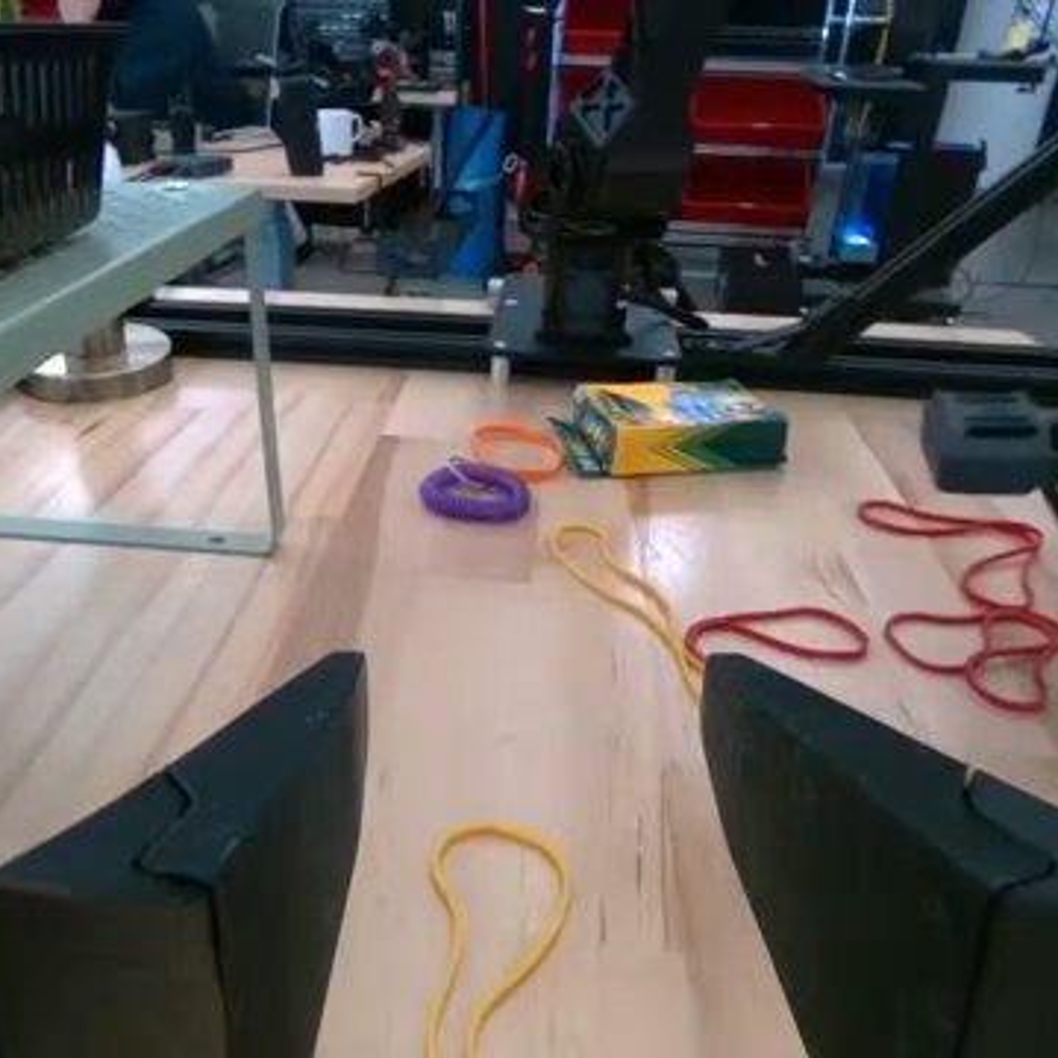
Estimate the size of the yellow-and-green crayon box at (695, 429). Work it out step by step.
Real size: about 10.7 cm
Opposite edges: (580, 429), (786, 429)
Size in the image = 786 - 580 = 206 px
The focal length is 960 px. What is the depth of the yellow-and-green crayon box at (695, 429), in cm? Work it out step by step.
Distance from the camera = focal length * real size / size in the image = 960 * 10.7 / 206 = 49.9 cm
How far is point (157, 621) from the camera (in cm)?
37.1
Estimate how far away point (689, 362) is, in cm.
61.5
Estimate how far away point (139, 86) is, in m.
2.123
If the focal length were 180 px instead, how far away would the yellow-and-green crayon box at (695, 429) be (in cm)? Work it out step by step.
Distance from the camera = focal length * real size / size in the image = 180 * 10.7 / 206 = 9.3 cm
